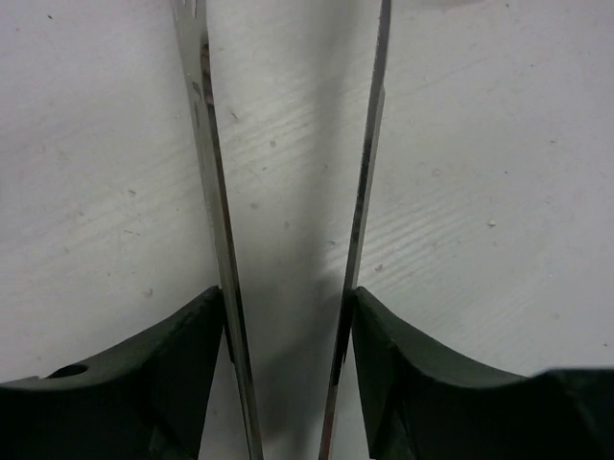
**Question:** Judging from the image, how far is the surface at <259, 272> from the surface at <332, 287>? (in centimeters) Roughly is fine. Say it as you would aloud.
**Answer:** three centimetres

**Question:** From the camera's point of view, which is nearer: the surface at <42, 428> or the surface at <248, 416>?
**Answer:** the surface at <42, 428>

**Question:** Estimate how far from the lens the surface at <332, 287> is. (in centimeters) Roughly is fine. Say it as you would aloud.
**Answer:** sixteen centimetres

**Question:** As seen in the photo, which lies farther from the camera: the surface at <424, 93> or the surface at <57, 227>?
**Answer:** the surface at <424, 93>

**Question:** Please determine how far apart the surface at <248, 416> and the surface at <424, 93> are. (in centimeters) Roughly is fine. Say it as you would aloud.
**Answer:** sixteen centimetres

**Question:** Could you estimate how far the surface at <184, 171> is from the camera? (in centimeters) Roughly is fine. Say it as you would aloud.
**Answer:** fifteen centimetres

**Question:** Judge whether the surface at <259, 272> lies more than 40 centimetres away from the camera.
**Answer:** no

